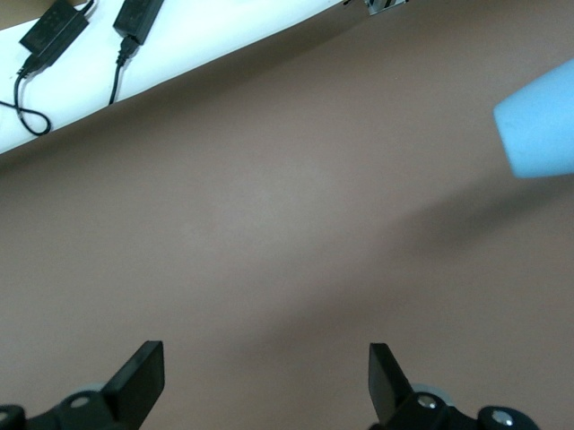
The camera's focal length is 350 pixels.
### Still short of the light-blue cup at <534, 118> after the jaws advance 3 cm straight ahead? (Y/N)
Y

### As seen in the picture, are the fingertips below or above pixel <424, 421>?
above

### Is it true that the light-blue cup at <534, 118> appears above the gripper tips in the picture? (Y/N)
Y

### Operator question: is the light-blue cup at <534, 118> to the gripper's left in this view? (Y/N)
N

